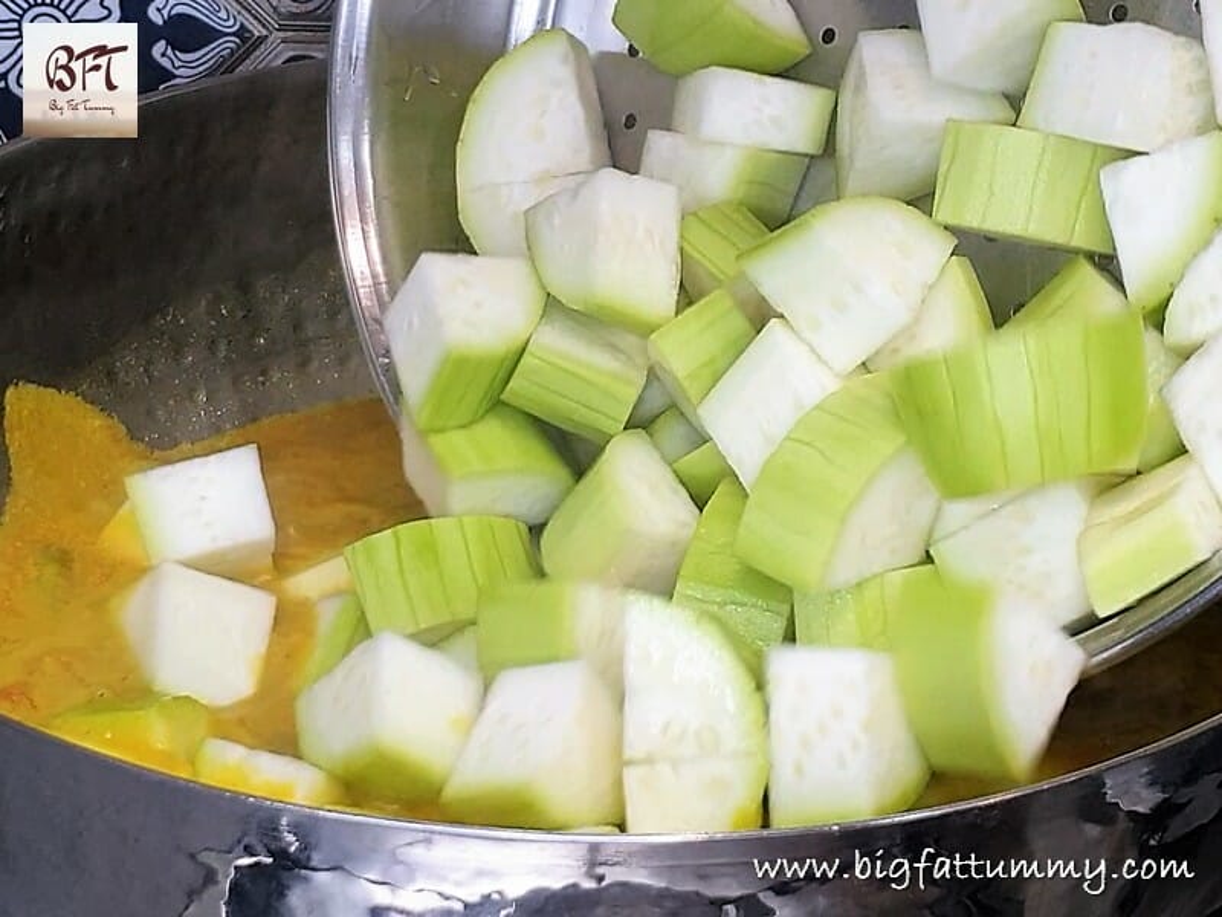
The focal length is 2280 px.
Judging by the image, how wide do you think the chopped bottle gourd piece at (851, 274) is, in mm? Around 35 mm.
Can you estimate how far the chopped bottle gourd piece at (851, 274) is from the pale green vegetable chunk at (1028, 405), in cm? Around 4.6 cm.
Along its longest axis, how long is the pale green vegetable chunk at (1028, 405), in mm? Around 42 mm.
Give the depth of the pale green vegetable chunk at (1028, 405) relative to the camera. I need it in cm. Around 38.8 cm.
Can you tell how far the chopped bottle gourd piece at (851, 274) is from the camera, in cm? Around 41.7 cm.
